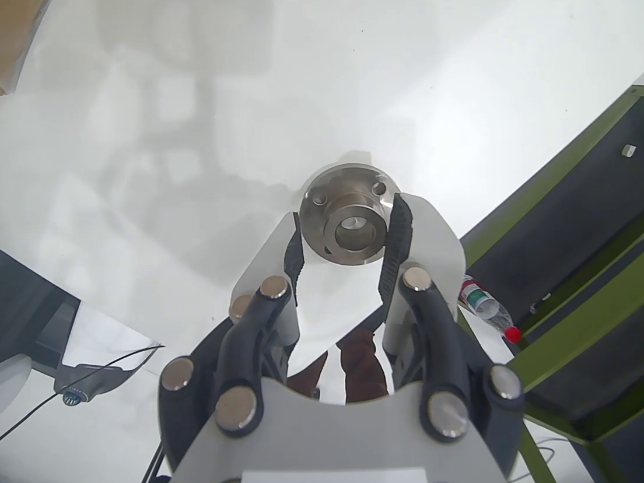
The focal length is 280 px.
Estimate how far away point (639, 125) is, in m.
0.607
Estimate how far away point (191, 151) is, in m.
0.140
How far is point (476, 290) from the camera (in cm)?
71.5
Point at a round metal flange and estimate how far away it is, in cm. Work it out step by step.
Pixel: (347, 205)
Edge pixels: (334, 262), (357, 164)
Apparent size = sqrt((357 - 334)^2 + (262 - 164)^2) = 101 px
Actual size: about 4.9 cm
Distance from the camera = focal length * actual size / apparent size = 280 * 4.9 / 101 = 13.6 cm
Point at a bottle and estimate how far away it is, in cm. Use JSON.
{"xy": [473, 297], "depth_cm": 70.6}
